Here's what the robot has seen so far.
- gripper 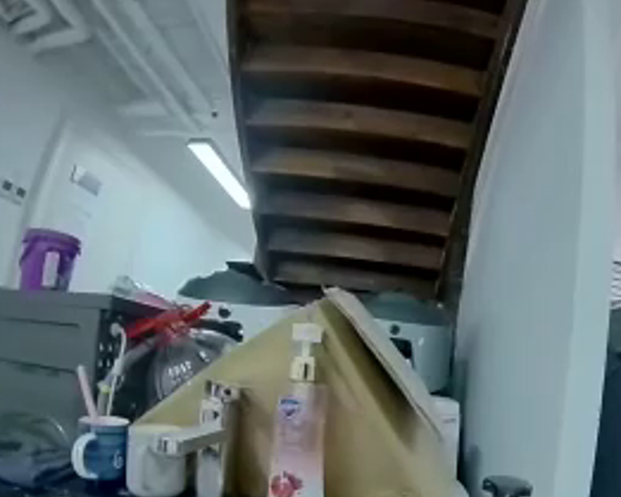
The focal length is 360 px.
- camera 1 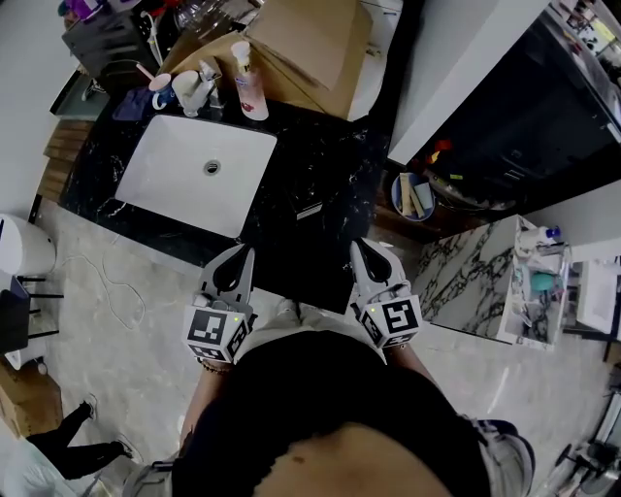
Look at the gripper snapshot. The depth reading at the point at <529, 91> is 1.43 m.
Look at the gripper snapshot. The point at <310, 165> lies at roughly 2.17 m from the camera.
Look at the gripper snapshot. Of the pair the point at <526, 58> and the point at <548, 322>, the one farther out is the point at <526, 58>.
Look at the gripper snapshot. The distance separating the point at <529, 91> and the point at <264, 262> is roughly 1.87 m.
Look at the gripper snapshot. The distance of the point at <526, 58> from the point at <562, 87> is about 0.77 m.
